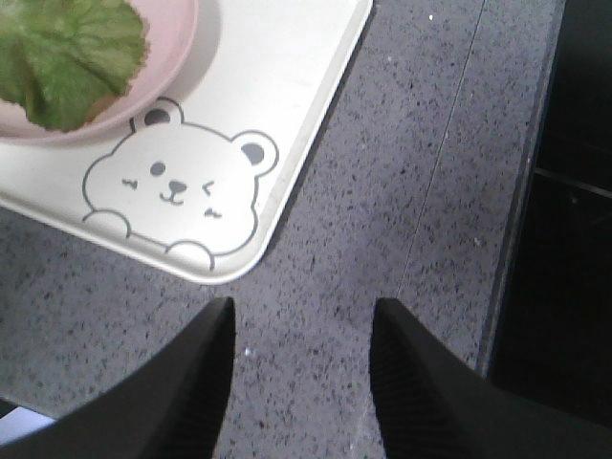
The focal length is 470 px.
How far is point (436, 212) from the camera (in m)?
0.299
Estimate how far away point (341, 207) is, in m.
0.300
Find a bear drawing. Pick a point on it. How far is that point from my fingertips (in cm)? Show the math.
Where the fingertips would meet: at (306, 331), depth: about 12.0 cm
Bear drawing: at (179, 182), depth: about 29.9 cm
Forward = object depth - fingertip depth = 29.9 - 12.0 = 17.9 cm
Right of the fingertips: about -8.0 cm
Down from the fingertips: about -5.0 cm
Distance = sqrt(forward^2 + right^2 + down^2) = sqrt(17.9^2 + (-8.0)^2 + (-5.0)^2) = 20.2 cm
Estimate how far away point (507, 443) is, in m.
0.061
